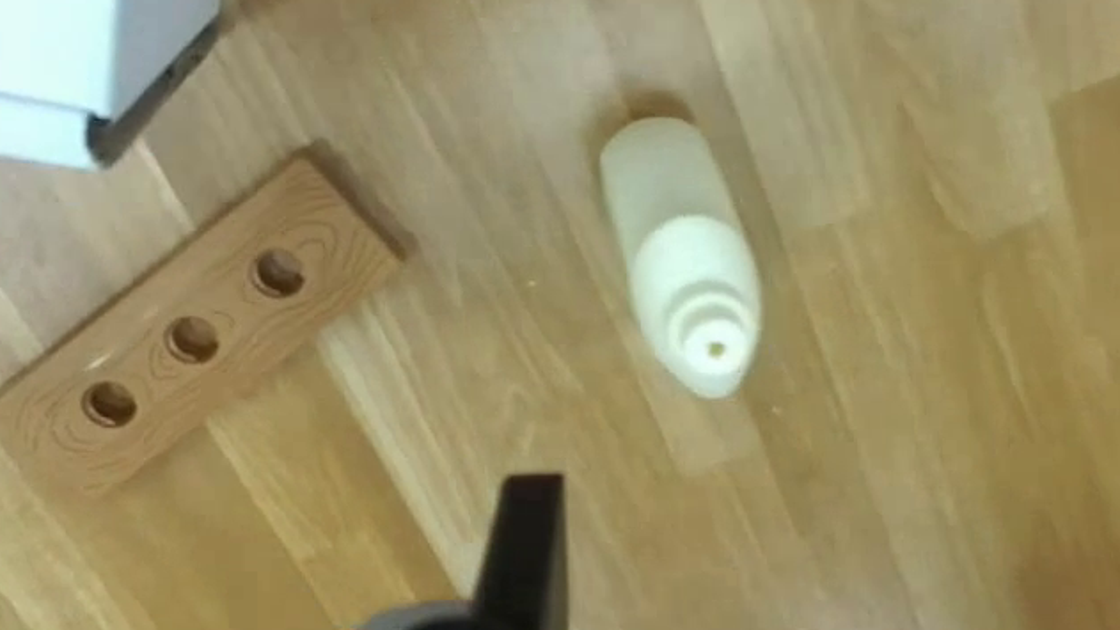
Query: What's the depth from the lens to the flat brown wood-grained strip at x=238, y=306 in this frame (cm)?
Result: 34.1 centimeters
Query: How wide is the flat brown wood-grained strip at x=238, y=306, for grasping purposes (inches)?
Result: 1.6 inches
